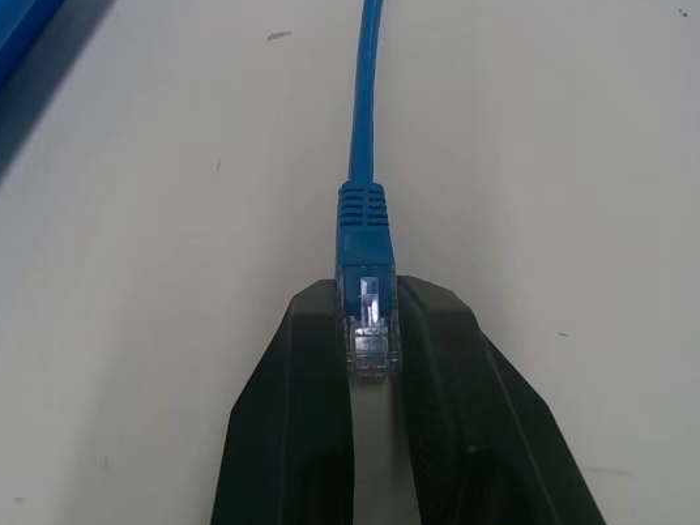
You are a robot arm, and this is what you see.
In terms of distance to the camera, between pixel <413, 489> and pixel <499, 145> the larger belongs to pixel <499, 145>.
From the camera's viewpoint, the closer of pixel <349, 201> and pixel <464, 316> is pixel <464, 316>.
Of pixel <462, 214> and pixel <388, 301>, the one nearer the lens is pixel <388, 301>.
The Euclidean distance from pixel <413, 489> to pixel <69, 378> measures 3.0 inches.
Between pixel <462, 214> and pixel <349, 201>, the distance is 1.2 inches.
From the viewpoint of this photo, pixel <69, 378> is 4.3 inches away.
